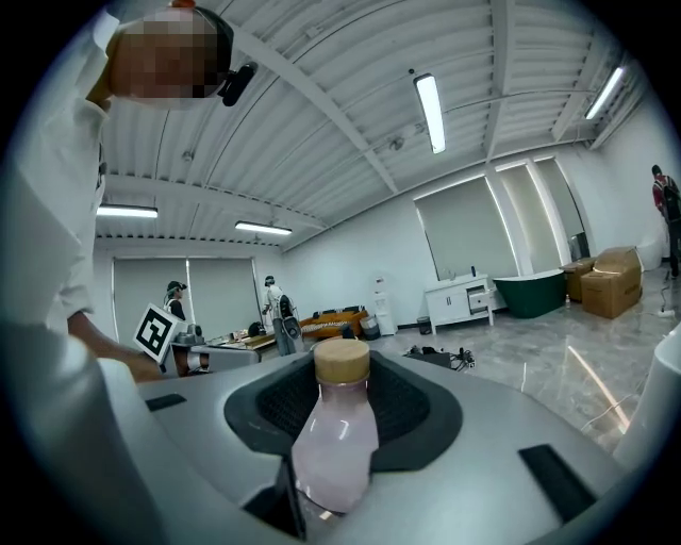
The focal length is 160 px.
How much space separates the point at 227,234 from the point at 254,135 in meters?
2.715

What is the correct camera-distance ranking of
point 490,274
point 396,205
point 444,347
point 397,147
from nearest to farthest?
point 397,147, point 444,347, point 490,274, point 396,205

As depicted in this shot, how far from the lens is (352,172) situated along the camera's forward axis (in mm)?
2395

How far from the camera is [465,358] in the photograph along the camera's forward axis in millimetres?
1385

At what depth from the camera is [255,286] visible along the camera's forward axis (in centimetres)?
422.7

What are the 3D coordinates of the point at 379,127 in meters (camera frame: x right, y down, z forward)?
(0.453, -1.830, 1.560)

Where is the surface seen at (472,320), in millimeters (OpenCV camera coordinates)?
(2330, 842, 2356)

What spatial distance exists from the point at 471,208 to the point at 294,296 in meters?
5.061

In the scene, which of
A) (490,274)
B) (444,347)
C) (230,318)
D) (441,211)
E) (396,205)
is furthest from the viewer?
(230,318)

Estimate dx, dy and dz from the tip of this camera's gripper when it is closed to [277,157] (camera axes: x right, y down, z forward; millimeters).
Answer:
(-838, -1558, 1604)

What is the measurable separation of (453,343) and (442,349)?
320 millimetres

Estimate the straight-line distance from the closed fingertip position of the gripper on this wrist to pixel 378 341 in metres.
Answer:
3.115

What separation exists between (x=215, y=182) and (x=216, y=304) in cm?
290.6

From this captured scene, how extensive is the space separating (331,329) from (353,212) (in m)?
2.622

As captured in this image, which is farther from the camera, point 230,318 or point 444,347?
point 230,318

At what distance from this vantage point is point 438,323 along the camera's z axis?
237.1 centimetres

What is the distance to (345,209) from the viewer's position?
3570 millimetres

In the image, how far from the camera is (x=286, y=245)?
480.7 cm

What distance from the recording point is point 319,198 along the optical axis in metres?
2.938

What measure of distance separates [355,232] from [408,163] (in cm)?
185.4

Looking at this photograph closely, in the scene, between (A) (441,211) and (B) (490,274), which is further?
(A) (441,211)

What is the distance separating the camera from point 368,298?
3.611 meters

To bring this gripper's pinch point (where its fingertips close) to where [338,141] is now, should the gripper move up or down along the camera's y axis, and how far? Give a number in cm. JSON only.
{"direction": "up", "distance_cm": 174.1}

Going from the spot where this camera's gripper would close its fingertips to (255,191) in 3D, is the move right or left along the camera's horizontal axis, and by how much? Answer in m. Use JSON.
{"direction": "left", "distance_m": 1.386}

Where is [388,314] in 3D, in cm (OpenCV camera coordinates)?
(89.6, 79.3, 301.7)

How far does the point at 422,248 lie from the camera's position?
297.8 centimetres
